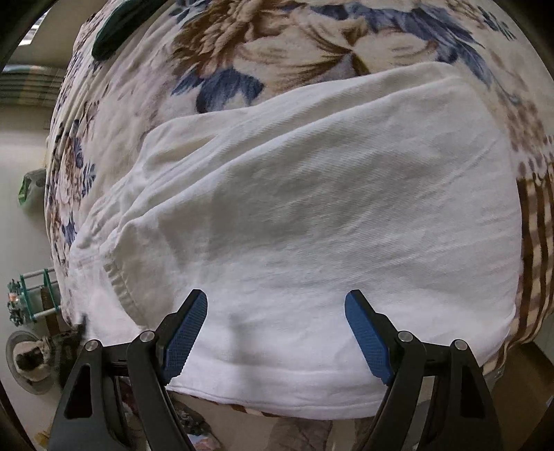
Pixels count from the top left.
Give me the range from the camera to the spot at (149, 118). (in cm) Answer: Somewhere near 17.9 cm.
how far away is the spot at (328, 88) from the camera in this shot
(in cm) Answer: Approximately 11.3 cm.
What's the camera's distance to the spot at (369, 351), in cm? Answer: Its depth is about 7.7 cm.
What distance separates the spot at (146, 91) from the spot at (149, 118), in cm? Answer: Roughly 4.6 cm in a straight line.
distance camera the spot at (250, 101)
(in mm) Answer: Its depth is about 145 mm.
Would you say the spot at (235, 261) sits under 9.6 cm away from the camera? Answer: No.
